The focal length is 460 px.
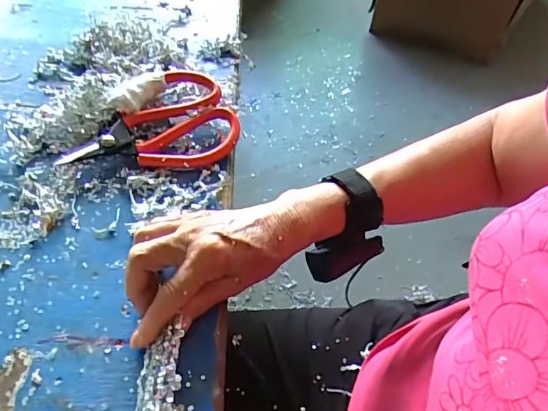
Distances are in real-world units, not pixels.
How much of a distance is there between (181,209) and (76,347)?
13.9 cm

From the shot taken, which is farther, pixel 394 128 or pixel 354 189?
pixel 394 128

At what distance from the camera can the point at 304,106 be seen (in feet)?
5.102

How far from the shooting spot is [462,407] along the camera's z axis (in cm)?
27.8

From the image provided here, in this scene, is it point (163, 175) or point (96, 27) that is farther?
point (96, 27)

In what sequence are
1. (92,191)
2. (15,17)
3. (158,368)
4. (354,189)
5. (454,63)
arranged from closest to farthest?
(158,368)
(354,189)
(92,191)
(15,17)
(454,63)

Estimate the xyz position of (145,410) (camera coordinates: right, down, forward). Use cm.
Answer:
(-8.3, 13.2, 28.9)

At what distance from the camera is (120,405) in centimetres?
30.2

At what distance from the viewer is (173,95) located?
48.7cm

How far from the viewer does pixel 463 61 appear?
1.695 metres

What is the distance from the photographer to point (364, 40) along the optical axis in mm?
1760

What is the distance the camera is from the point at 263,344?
1.754 feet

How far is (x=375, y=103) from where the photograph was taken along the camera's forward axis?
1564mm

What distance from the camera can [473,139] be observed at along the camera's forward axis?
40.0cm

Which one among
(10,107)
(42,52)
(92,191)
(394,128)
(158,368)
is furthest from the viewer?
(394,128)

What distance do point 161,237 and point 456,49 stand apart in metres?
1.650

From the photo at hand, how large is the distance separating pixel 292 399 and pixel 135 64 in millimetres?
404

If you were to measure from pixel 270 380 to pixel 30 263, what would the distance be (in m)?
0.291

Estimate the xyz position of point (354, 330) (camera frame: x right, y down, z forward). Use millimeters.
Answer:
(88, 138, 508)

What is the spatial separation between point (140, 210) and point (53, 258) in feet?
0.262

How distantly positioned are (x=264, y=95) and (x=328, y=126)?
0.817 feet

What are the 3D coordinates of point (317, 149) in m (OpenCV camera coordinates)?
(0.135, -0.175, 1.430)

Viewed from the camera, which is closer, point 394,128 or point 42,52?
point 42,52
